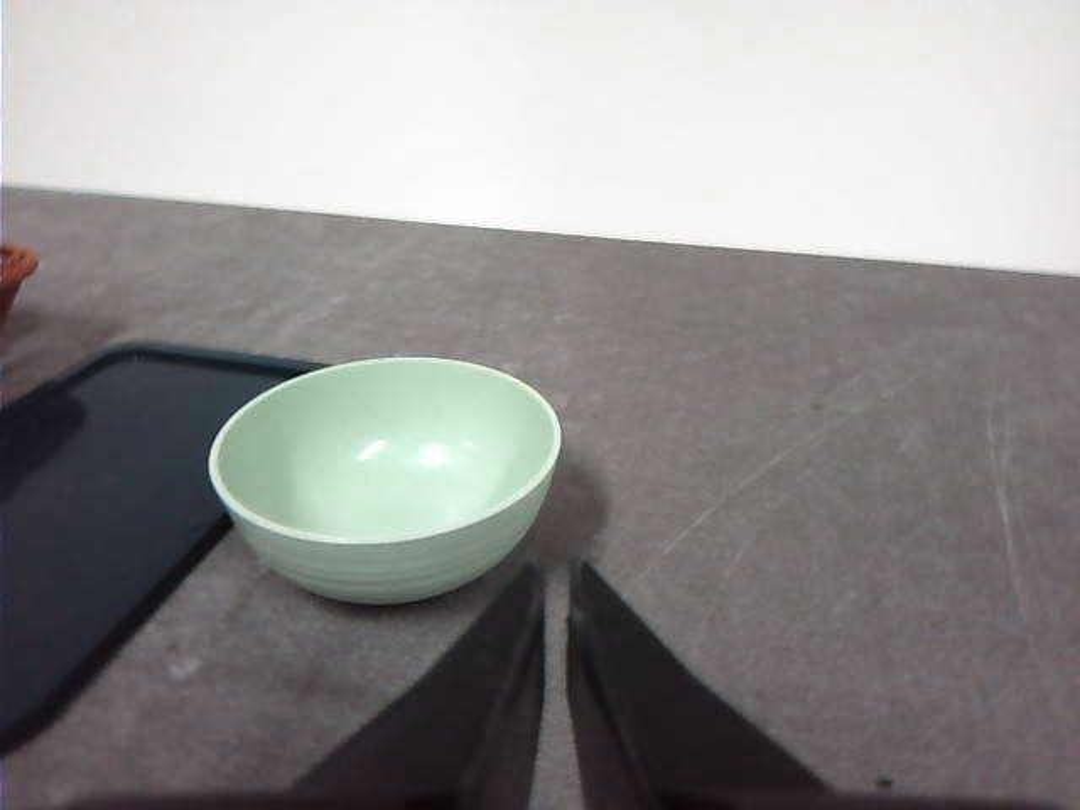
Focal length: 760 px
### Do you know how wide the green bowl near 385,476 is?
4.8 in

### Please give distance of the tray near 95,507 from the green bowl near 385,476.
5.0 in

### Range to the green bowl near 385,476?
14.7 in

